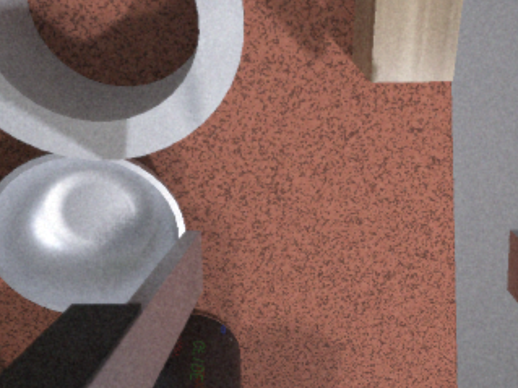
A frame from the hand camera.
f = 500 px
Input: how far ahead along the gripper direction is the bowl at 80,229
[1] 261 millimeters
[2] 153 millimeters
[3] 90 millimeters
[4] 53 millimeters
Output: 3
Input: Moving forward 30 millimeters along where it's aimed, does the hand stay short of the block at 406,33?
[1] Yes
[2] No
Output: 1
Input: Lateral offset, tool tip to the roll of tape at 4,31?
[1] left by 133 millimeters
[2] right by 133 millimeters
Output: 1
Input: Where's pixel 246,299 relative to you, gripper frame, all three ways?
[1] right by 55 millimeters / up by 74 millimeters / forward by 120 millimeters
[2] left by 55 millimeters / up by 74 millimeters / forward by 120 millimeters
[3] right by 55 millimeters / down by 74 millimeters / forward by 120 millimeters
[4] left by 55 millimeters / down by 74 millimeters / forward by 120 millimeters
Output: 4
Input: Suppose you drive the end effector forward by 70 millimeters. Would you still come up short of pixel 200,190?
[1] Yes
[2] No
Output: 1
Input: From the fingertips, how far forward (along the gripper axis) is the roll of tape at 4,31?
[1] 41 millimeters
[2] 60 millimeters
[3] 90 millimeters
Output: 1
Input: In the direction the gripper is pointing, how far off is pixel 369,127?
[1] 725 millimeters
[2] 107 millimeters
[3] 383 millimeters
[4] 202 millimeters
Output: 2
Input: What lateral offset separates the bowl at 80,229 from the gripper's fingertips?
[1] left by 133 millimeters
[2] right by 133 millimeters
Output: 1
